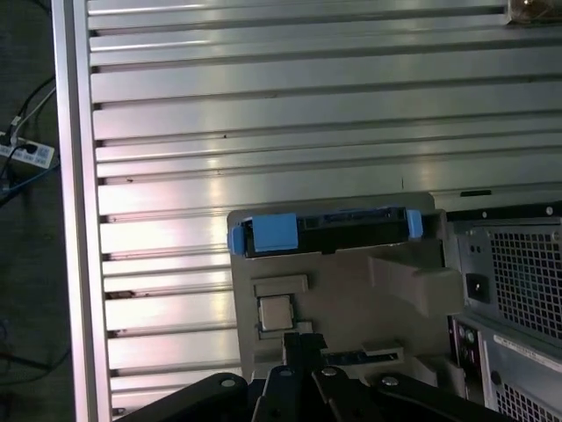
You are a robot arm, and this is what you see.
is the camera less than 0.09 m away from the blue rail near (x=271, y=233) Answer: no
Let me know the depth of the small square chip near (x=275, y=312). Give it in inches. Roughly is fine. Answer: about 14 in
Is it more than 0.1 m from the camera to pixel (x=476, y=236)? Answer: yes
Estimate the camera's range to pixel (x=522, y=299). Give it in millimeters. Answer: about 271 mm
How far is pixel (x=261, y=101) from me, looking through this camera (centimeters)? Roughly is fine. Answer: about 37 cm
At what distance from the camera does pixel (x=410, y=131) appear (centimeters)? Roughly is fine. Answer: about 37 cm
